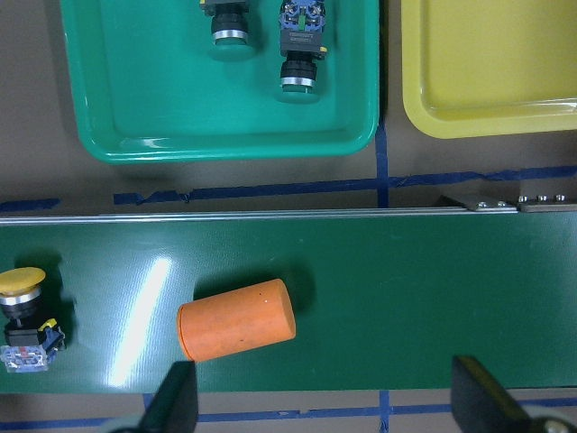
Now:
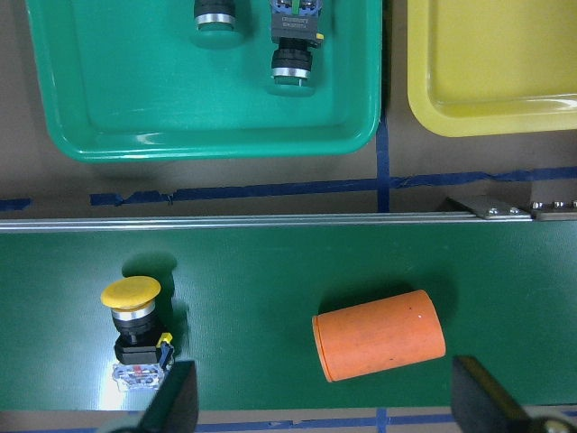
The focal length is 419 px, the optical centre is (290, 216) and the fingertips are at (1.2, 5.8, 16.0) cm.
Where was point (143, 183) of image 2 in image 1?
[163, 184]
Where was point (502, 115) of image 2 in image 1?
[491, 118]
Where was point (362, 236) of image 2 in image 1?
[360, 228]
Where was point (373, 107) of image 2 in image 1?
[372, 112]
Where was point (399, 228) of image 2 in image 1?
[393, 220]
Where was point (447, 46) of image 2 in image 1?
[439, 57]
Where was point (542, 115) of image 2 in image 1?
[529, 118]
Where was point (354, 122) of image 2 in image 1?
[355, 126]
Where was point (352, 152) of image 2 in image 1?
[353, 153]
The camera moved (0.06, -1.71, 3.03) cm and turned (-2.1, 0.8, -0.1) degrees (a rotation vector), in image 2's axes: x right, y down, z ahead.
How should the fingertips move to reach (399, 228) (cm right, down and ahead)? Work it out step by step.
Match in image 1: (393, 220)
Lens distortion: small
Corrected for the turn = (393, 220) rotated by (2.1, -0.8, 0.1) degrees = (387, 205)
Disparity in y = 205 - 228 = -23 px
Pixels from centre = 205 - 216 = -11 px
Depth = (focal length · move down - pixels from centre · move ahead) / disparity = (419 · (-1.71) - (-11) · 3.03) / (-23) = (-716.49 - (-33.33)) / (-23) = -683.16 / (-23) = 29.7 cm
Right of the camera = (x - centre x) · depth / focal length = (399 - 290) · 29.7 / 419 = 7.7 cm
Down from the camera = (y - centre y) · depth / focal length = (228 - 216) · 29.7 / 419 = 0.9 cm
Offset = (right, down, depth) - fingertips = (7.7, 0.9, 29.7) - (1.2, 5.8, 16.0) = (6.5, -4.9, 13.7) cm
Would closing now pinch that exact spot? no
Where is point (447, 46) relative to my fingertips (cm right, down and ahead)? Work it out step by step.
Match in image 1: (439, 57)
Lens distortion: small, but the point shifts too little to triangulate reliably
Estimated depth ≈ 31.9 cm
Right of the camera = (x - centre x) · depth / focal length = (447 - 290) · 31.9 / 419 = 12.0 cm
Down from the camera = (y - centre y) · depth / focal length = (46 - 216) · 31.9 / 419 = -12.9 cm
Offset = (right, down, depth) - fingertips = (12.0, -12.9, 31.9) - (1.2, 5.8, 16.0) = (10.8, -18.7, 15.9) cm
Would closing now pinch that exact spot? no
